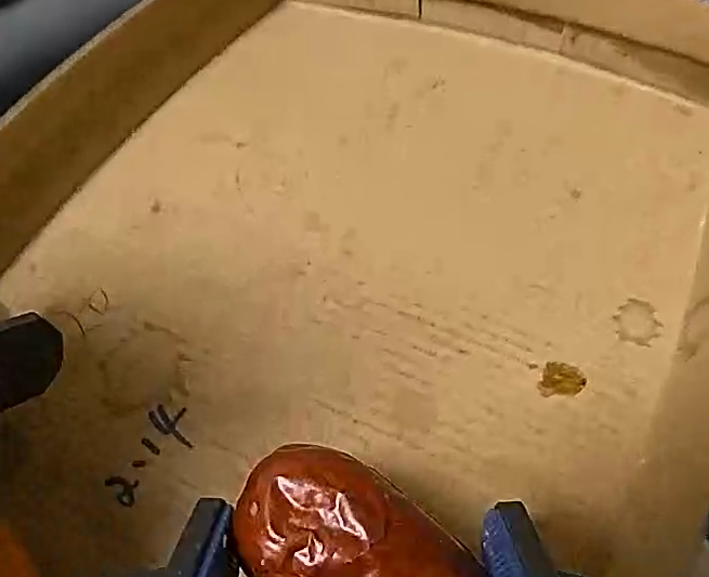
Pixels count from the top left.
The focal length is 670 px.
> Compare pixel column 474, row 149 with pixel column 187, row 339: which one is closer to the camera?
From the camera's viewpoint, the closer of pixel column 474, row 149 and pixel column 187, row 339 is pixel column 187, row 339.
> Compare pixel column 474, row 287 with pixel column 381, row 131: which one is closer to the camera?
From the camera's viewpoint, the closer of pixel column 474, row 287 and pixel column 381, row 131 is pixel column 474, row 287.
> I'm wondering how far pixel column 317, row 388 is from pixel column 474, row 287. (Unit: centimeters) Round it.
Going straight from pixel column 474, row 287 to pixel column 317, row 388 covers 5 centimeters.
